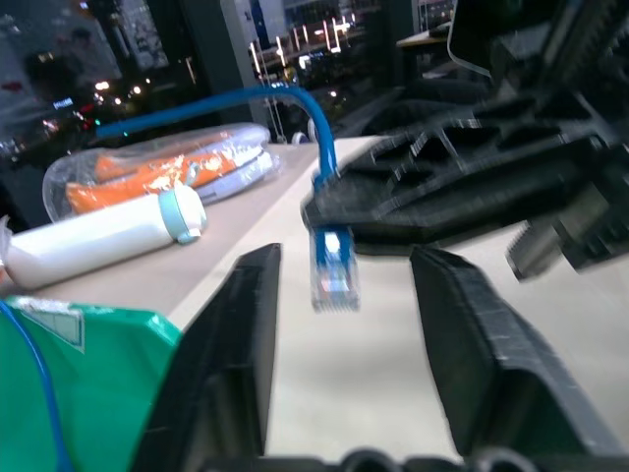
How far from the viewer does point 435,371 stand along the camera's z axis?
0.082m

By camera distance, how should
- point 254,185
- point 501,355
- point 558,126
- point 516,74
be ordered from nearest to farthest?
point 501,355, point 558,126, point 516,74, point 254,185

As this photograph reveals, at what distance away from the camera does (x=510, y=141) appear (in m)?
0.090

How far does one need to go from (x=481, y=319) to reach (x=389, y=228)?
0.030 meters

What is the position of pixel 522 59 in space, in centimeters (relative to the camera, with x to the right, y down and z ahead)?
(7.2, -6.2, 13.2)

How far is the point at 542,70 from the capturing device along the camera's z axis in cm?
11.7

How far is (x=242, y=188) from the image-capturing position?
1.700 ft

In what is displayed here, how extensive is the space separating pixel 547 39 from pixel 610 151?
0.052 metres

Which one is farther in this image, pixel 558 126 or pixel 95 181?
pixel 95 181

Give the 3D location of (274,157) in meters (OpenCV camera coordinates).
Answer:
(-0.054, -0.113, 0.539)

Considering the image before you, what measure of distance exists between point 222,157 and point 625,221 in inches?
17.88

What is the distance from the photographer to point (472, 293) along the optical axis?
2.83 inches

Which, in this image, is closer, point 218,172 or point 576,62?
point 576,62

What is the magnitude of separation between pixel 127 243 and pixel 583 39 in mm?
409

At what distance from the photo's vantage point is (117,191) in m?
0.477

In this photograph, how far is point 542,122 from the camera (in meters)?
0.094

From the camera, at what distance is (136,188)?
47.4 centimetres

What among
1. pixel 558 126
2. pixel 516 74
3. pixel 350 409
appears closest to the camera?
pixel 558 126

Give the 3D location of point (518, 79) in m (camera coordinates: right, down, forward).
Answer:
(0.071, -0.056, 0.133)

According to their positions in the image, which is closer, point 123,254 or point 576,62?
point 576,62

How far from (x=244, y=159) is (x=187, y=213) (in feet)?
0.411

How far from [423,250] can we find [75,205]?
0.521 meters

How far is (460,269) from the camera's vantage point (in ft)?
0.258
